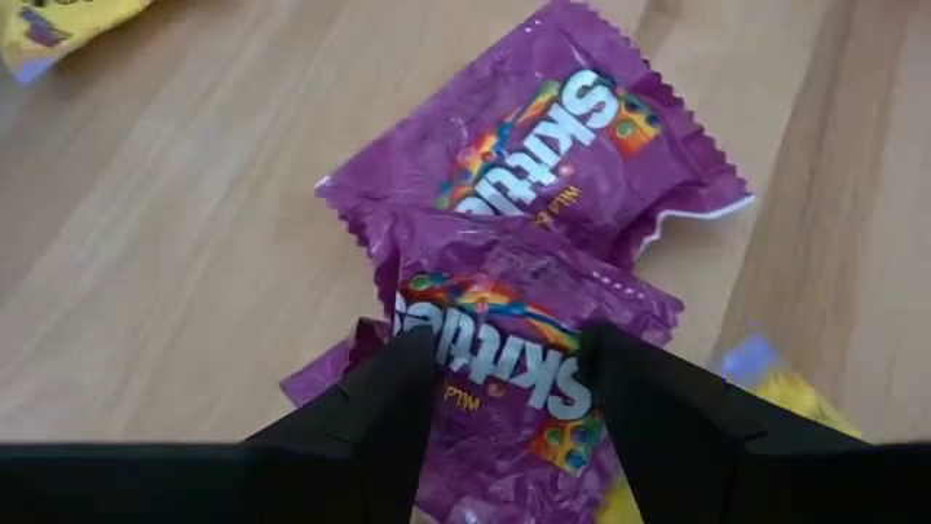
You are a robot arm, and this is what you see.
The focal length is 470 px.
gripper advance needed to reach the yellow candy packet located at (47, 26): 0.07 m
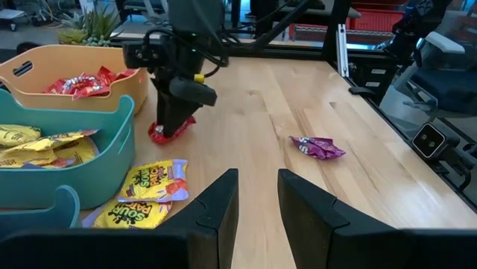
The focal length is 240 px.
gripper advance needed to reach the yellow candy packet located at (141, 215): 0.12 m
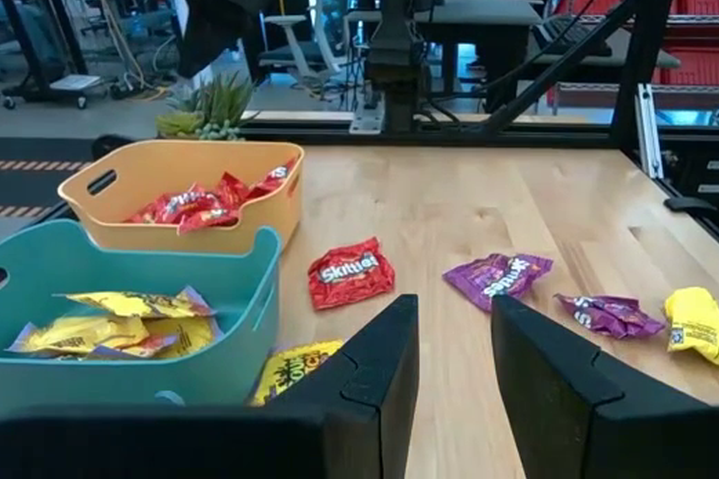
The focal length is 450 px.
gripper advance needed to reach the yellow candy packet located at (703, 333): 0.20 m
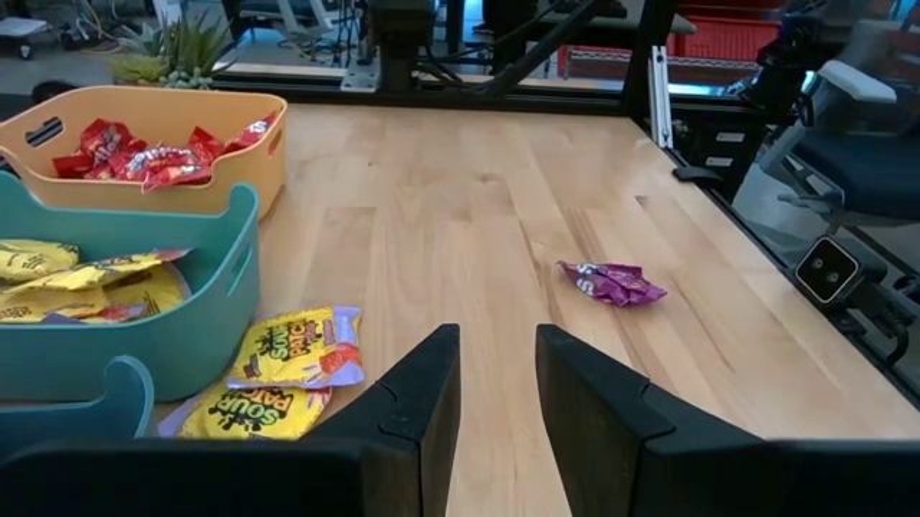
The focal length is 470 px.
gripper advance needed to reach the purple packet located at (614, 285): 0.25 m
